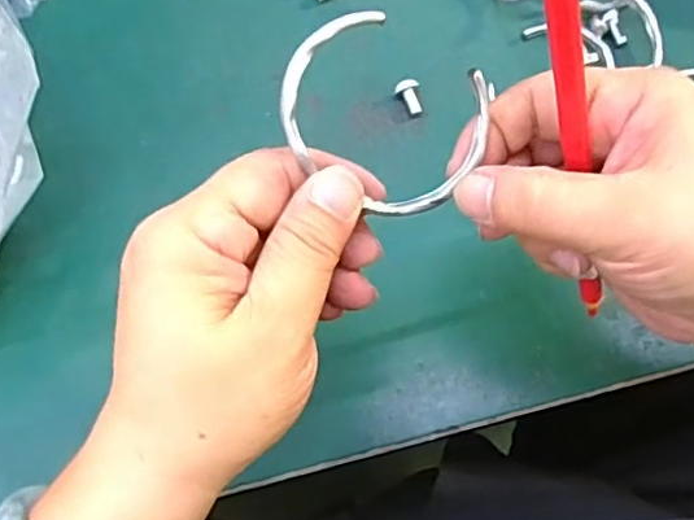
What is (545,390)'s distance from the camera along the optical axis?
0.319m

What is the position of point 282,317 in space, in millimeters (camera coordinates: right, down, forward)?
(-17, 16, 200)

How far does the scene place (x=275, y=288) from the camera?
20.3 cm

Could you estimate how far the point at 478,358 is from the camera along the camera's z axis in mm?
325

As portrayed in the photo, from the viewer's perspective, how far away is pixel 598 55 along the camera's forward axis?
0.361 m

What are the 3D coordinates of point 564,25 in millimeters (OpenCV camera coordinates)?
(57, -61, 189)

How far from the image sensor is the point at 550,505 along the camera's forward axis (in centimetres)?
33.5

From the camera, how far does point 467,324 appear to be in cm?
33.2

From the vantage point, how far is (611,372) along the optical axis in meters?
0.318

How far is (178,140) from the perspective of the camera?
0.377 metres

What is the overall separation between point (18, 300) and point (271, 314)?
0.208 meters

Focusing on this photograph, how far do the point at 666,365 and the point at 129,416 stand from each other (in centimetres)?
22.9

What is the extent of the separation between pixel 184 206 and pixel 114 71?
21.9 cm

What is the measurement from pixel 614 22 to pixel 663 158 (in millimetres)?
188

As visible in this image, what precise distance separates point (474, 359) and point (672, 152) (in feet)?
0.479

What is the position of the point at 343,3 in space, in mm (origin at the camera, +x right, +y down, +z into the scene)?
(-1, -137, 393)

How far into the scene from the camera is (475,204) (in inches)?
8.97

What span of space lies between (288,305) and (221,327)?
0.019 metres
